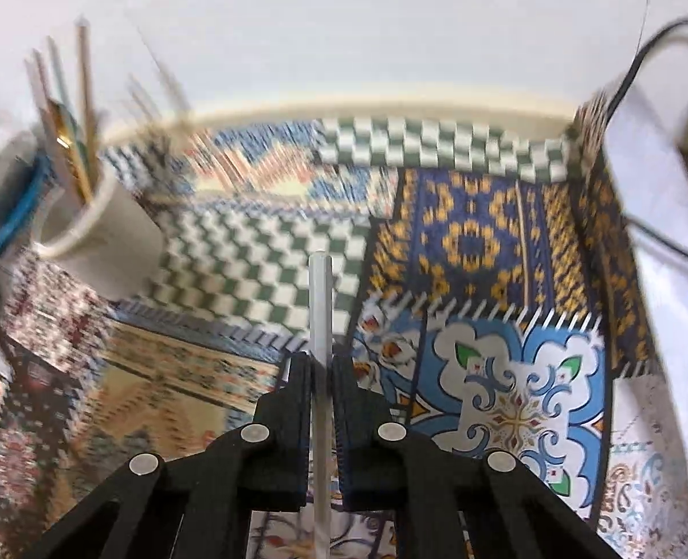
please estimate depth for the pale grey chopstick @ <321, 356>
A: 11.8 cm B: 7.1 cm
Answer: A
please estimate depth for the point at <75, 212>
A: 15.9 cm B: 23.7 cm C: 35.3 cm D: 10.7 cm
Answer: B
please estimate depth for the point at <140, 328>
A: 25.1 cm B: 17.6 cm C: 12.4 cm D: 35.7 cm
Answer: A
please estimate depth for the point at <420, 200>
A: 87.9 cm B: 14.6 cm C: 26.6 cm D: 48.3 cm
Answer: C
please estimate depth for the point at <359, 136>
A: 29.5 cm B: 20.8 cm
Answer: A
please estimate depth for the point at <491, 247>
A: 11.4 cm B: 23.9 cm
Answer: B
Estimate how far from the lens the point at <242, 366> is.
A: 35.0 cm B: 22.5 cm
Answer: B
